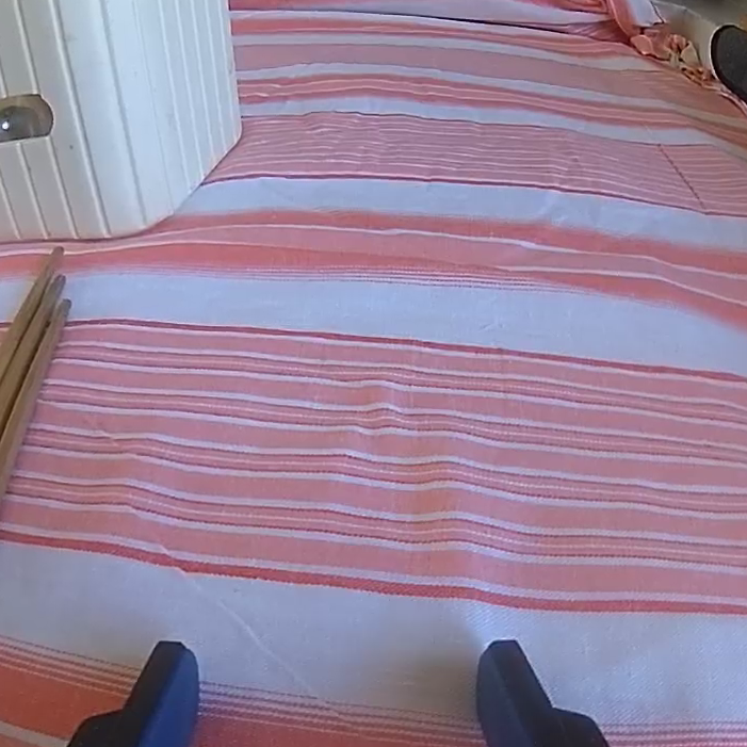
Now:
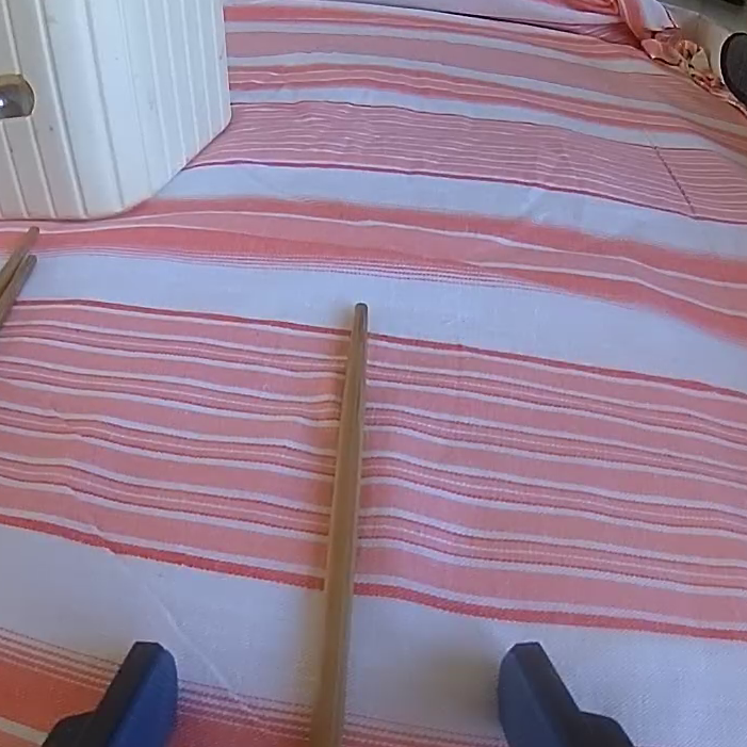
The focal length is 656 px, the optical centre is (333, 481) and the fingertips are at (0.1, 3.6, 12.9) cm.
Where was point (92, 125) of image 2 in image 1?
[112, 142]
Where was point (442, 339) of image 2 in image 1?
[483, 343]
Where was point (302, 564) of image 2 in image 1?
[376, 570]
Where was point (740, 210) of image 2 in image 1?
out of view
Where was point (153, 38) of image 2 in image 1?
[168, 54]
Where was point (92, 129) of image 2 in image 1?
[113, 146]
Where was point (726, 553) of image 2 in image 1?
out of view
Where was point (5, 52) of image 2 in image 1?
[22, 71]
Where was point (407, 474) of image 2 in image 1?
[467, 477]
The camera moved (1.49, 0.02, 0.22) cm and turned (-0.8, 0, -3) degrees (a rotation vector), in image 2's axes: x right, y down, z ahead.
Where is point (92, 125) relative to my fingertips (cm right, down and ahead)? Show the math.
Same point in image 1: (112, 142)
Lens distortion: too large to triangulate
Depth ≈ 20.5 cm
Right of the camera ≈ -8.9 cm
Down from the camera ≈ -13.2 cm
Offset = (right, down, depth) - fingertips = (-8.9, -13.2, 20.5) - (0.1, 3.6, 12.9) = (-9.0, -16.8, 7.6) cm
If I closed now, would that point be between the fingertips? no
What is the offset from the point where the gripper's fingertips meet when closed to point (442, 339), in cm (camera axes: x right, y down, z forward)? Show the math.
Same point in image 1: (483, 343)
Lens distortion: small
Without the rotation = (483, 343) rotated by (0.8, 0, 3) degrees = (491, 341)
Shift in x = 491 - 442 = 49 px
Pixels from centre = 491 - 333 = 158 px
Depth = (focal length × move right - pixels from centre × move ahead) / shift = (656 × 1.49 - 158 × 0.22) / 49 = (977.44 - 34.76) / 49 = 942.68 / 49 = 19.2 cm
Right of the camera ≈ 3.3 cm
Down from the camera ≈ -4.3 cm
Offset = (right, down, depth) - fingertips = (3.3, -4.3, 19.2) - (0.1, 3.6, 12.9) = (3.2, -7.9, 6.3) cm
If I closed now, would that point be between the fingertips? no
